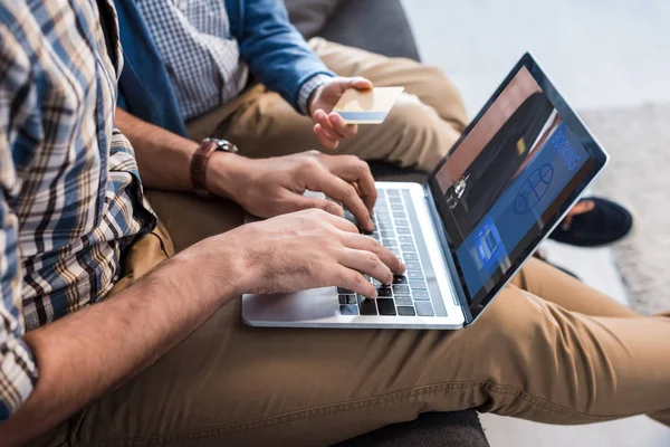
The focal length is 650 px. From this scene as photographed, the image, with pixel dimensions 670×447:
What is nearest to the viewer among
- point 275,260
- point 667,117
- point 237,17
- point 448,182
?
point 275,260

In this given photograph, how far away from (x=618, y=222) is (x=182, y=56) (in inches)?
44.6

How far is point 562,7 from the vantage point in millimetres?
2742

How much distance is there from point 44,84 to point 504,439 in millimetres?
1068

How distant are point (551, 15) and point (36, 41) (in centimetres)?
254

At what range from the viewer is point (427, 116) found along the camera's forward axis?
1228 millimetres

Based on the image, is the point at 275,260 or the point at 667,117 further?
the point at 667,117

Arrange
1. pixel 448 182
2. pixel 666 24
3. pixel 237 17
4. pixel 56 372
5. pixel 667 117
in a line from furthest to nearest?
1. pixel 666 24
2. pixel 667 117
3. pixel 237 17
4. pixel 448 182
5. pixel 56 372

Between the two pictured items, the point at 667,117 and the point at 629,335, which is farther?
the point at 667,117

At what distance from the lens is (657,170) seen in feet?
6.22

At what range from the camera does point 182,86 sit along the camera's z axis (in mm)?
1150

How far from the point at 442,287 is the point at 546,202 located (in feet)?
0.58

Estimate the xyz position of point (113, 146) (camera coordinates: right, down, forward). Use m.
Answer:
(-0.28, -0.10, 0.82)

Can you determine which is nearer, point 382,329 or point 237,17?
point 382,329

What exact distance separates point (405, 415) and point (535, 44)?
81.8 inches

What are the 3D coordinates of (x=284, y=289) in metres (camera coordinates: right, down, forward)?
(-0.06, 0.08, 0.76)

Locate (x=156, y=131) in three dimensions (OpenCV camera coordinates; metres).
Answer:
(-0.29, -0.15, 1.05)

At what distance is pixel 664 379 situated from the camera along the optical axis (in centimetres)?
84

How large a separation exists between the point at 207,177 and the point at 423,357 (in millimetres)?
444

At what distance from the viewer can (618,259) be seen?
1626 millimetres

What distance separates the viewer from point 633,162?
1.92 m

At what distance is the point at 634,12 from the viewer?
2.71 meters

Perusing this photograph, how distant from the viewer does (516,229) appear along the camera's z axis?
78 cm
